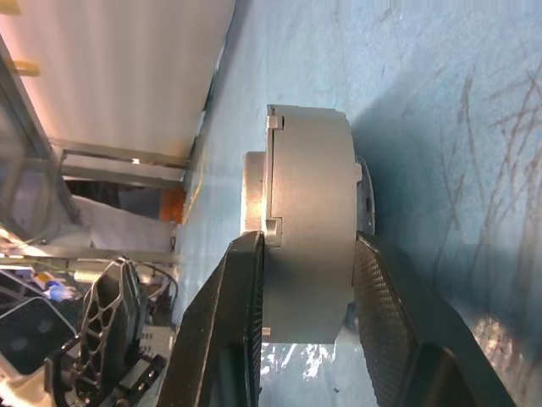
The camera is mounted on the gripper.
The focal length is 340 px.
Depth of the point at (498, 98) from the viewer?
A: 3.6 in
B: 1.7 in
A
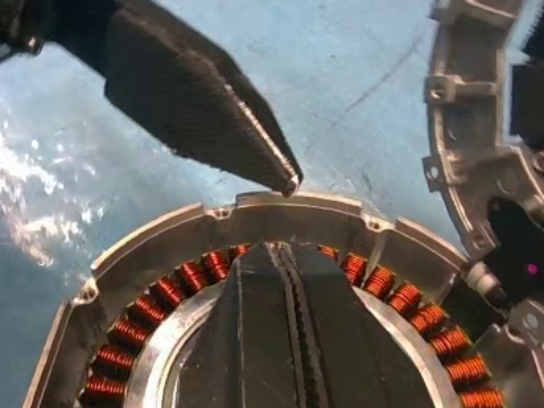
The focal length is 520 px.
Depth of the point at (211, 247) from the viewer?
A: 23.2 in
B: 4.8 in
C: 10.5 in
B
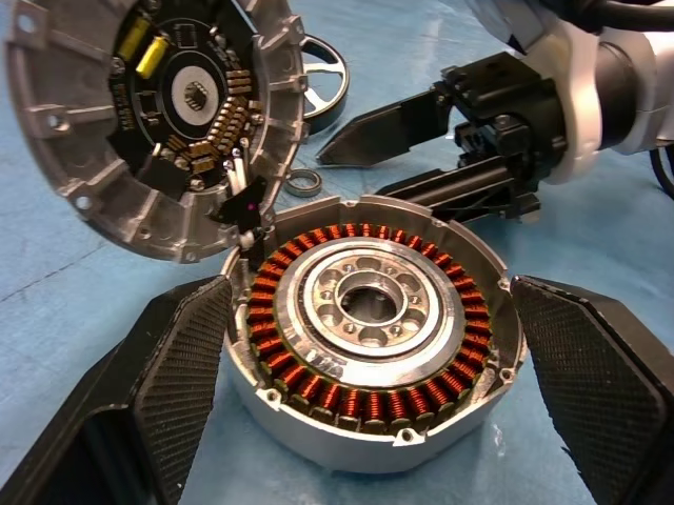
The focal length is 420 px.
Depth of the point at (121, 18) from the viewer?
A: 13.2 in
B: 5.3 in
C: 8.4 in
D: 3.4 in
D
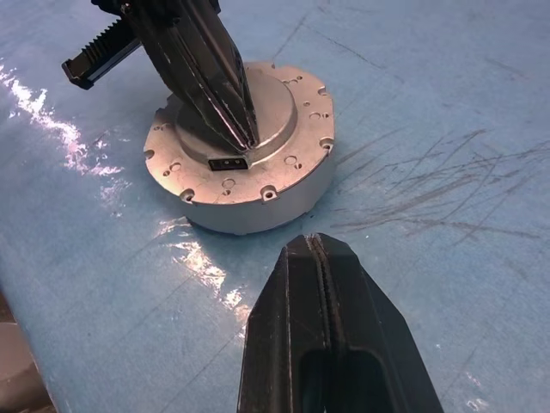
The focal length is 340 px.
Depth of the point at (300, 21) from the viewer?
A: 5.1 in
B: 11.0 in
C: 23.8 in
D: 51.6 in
B
